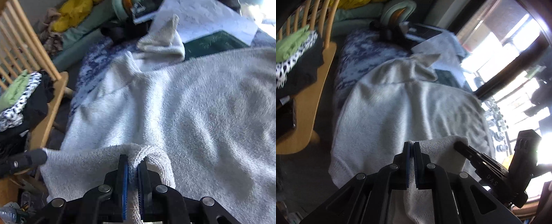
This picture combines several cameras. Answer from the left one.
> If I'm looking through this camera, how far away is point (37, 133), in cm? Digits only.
34.7
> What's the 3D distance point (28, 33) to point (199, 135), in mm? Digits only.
560
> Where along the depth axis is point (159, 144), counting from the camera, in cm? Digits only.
21.6
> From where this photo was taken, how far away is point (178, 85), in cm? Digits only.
26.6
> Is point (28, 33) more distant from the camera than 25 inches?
No.
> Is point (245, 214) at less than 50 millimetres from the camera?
No.
